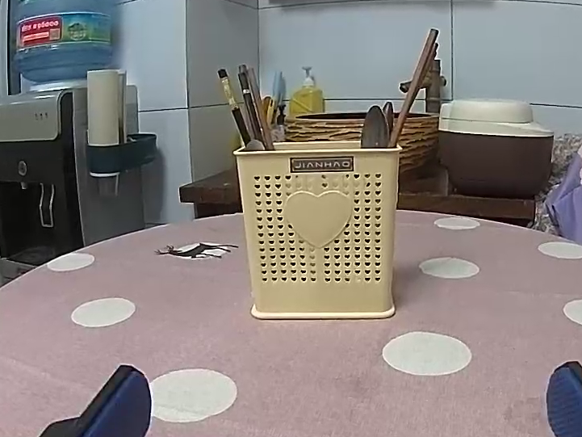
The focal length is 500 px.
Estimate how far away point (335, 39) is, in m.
1.40
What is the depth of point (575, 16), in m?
1.21
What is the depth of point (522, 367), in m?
0.36
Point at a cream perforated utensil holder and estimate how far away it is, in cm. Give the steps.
Location: (317, 203)
Endpoints: (244, 229), (394, 229)
Size in pixels = 394 - 244 = 150 px
True size: about 13.1 cm
Distance from the camera = focal length * true size / size in pixels = 500 * 13.1 / 150 = 43.7 cm
